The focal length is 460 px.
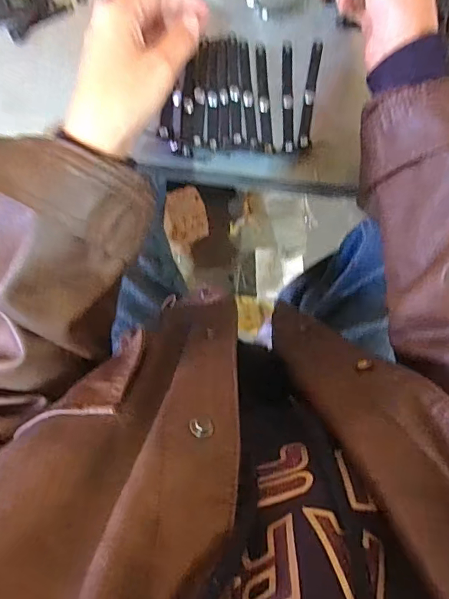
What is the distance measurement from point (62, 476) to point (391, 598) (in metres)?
0.135

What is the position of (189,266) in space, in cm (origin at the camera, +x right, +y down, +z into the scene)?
(-8.9, -8.3, 116.3)

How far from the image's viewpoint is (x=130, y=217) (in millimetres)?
274

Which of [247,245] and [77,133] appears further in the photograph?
[247,245]

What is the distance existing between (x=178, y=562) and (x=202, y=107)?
1.030 feet

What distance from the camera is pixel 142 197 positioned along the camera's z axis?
274mm

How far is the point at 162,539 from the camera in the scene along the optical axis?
0.535 ft

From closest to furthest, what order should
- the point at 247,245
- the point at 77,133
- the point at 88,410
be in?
the point at 88,410, the point at 77,133, the point at 247,245

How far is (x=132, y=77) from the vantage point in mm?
254

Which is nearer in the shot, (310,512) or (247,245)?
(310,512)

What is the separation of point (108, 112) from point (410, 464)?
23.5 centimetres

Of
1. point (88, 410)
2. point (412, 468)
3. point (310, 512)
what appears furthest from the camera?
point (88, 410)

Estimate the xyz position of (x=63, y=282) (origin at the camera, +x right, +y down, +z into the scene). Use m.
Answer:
(-0.094, -0.010, 0.267)

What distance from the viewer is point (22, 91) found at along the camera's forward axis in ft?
1.125

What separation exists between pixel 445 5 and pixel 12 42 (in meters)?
0.353

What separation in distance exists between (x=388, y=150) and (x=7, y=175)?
228mm

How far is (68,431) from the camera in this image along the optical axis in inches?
8.41

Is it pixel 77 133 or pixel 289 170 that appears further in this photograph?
pixel 289 170

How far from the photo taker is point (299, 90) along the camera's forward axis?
1.216ft

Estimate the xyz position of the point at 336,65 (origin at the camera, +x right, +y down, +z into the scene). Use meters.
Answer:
(0.093, -0.194, 0.378)

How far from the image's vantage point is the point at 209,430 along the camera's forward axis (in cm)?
20.0

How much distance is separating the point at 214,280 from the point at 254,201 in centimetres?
26.7

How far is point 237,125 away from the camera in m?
0.361
